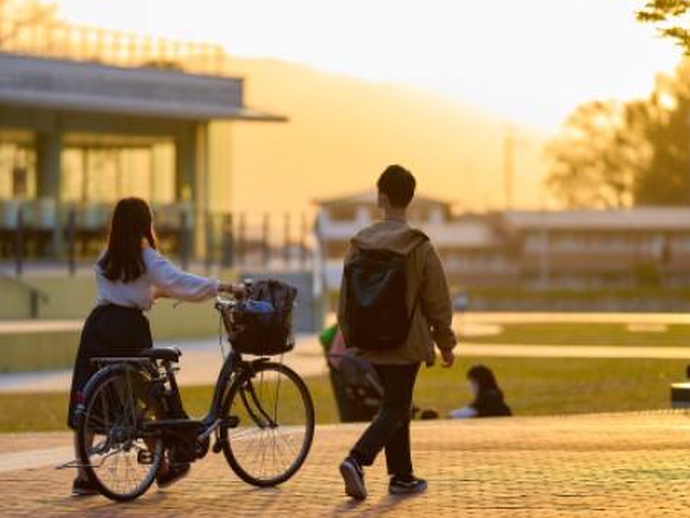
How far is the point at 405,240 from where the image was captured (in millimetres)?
11373

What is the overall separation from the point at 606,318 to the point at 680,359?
31.8m

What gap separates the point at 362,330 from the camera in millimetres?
11380

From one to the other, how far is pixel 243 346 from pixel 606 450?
3.74 m

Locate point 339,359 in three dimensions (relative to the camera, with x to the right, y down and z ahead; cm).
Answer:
(-5, 99, 2043)

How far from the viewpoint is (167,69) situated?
5182cm

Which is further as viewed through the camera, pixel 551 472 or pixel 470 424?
pixel 470 424

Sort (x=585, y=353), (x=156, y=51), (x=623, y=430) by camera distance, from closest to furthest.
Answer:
(x=623, y=430), (x=585, y=353), (x=156, y=51)

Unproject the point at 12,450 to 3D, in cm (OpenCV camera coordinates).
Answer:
(-246, 141, 1539)

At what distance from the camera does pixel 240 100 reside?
53010mm

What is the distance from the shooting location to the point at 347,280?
11422 millimetres

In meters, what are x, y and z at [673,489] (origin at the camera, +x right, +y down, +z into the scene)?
(1.86, 1.30, 11.72)

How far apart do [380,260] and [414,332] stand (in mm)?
440

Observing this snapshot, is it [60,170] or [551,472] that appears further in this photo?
[60,170]

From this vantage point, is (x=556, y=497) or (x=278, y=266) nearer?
(x=556, y=497)

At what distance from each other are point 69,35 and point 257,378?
39.2m

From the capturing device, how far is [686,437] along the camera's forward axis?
15.2 metres

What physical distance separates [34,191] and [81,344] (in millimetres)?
38602

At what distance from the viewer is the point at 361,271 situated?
11406 millimetres

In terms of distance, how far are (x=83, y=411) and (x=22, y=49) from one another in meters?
38.8

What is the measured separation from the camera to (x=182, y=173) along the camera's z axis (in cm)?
5336

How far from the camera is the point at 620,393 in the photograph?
3120cm

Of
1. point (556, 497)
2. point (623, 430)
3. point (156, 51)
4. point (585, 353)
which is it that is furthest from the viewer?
point (156, 51)
